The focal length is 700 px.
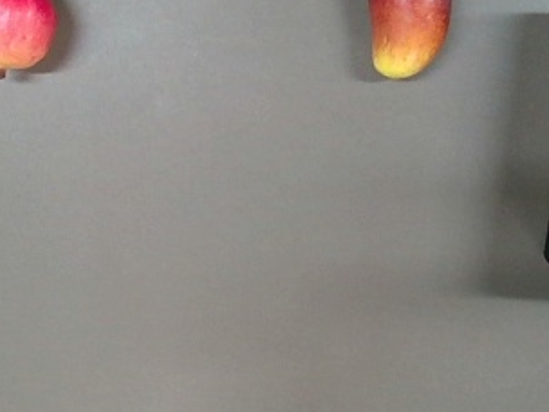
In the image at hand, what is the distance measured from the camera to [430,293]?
25.68 inches

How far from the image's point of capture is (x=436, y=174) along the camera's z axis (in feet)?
2.079

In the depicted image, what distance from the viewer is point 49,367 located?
66.4 cm

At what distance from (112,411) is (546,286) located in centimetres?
42.5

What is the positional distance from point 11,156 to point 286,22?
276 mm

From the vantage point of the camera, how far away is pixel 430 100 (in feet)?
2.043

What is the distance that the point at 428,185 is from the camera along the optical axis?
63.5 centimetres

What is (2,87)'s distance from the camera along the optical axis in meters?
0.619

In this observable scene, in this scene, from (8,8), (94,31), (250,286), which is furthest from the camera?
(250,286)

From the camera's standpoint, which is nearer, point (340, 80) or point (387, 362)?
point (340, 80)

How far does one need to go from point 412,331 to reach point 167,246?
24.1 centimetres

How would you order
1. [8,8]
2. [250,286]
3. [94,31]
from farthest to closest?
[250,286] → [94,31] → [8,8]

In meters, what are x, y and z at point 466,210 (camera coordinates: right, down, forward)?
(0.172, 0.004, 0.640)

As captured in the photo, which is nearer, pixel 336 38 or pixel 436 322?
pixel 336 38

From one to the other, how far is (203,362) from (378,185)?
0.766 feet

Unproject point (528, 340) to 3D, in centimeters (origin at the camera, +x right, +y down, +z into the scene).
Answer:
(23.5, 12.5, 66.1)

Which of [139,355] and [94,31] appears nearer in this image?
[94,31]

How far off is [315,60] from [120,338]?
315mm

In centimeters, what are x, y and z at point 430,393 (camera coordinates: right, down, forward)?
(14.7, 17.7, 66.9)

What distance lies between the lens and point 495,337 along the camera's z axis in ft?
2.165

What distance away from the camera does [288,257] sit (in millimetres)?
645

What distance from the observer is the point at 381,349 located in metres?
0.661

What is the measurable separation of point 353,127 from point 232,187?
0.120 meters
